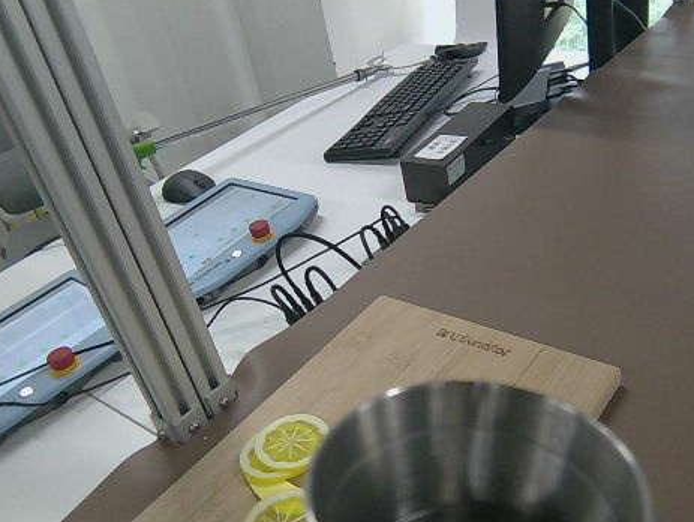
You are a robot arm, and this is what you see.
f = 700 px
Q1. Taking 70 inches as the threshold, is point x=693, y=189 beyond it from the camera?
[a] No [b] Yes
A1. a

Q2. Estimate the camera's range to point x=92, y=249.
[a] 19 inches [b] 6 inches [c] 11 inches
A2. a

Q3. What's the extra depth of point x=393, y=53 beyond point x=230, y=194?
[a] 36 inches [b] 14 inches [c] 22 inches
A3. c

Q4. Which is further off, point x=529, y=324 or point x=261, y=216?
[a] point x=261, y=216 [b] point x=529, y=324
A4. a

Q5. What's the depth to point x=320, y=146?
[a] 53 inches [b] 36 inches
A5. a

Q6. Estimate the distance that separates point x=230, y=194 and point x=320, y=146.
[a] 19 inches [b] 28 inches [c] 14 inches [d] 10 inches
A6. d

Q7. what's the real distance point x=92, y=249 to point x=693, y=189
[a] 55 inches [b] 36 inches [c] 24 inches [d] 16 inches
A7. c

